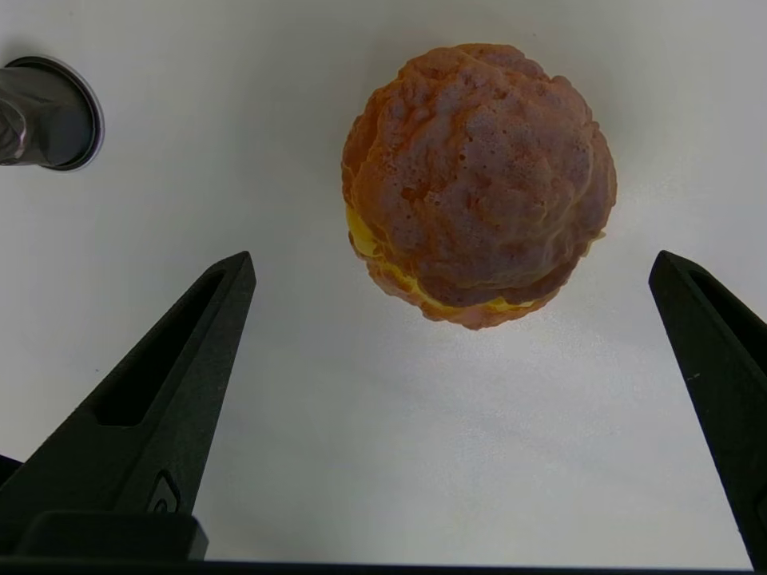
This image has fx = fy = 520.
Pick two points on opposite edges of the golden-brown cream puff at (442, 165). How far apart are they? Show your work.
Real size ~ 6.6 cm
Edge pixels: (359, 115), (586, 252)
Apparent size = sqrt((586 - 359)**2 + (252 - 115)**2) = 265 px
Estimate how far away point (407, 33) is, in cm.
15.4
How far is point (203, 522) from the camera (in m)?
0.240
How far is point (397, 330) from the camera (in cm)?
19.4
